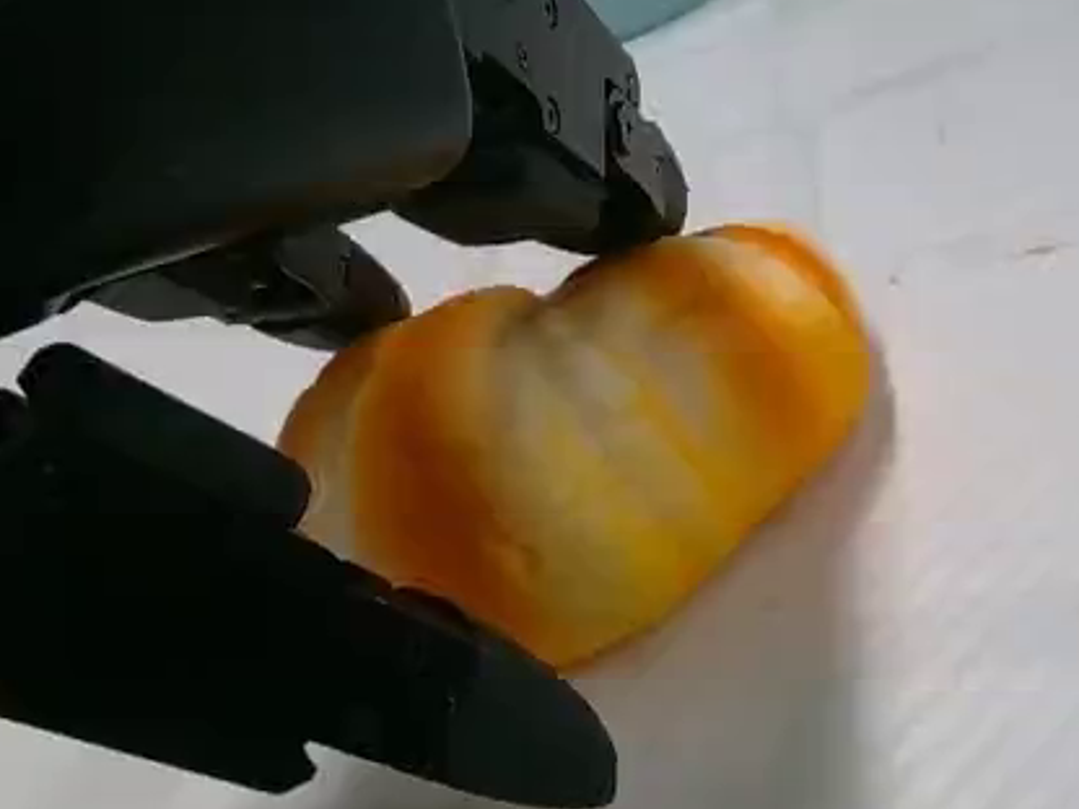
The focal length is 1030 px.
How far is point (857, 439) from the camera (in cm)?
17.3
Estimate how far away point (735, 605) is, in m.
0.157
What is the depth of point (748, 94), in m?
0.312
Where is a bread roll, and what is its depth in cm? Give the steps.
Position in the image: (553, 462)
Edge pixels: (523, 290), (668, 614)
Span in the image = √((668 - 523)² + (614 - 290)²) = 355 px
Physical span ≈ 5.2 cm
Depth = focal length · physical span / span in the image = 1030 · 5.2 / 355 = 15.1 cm
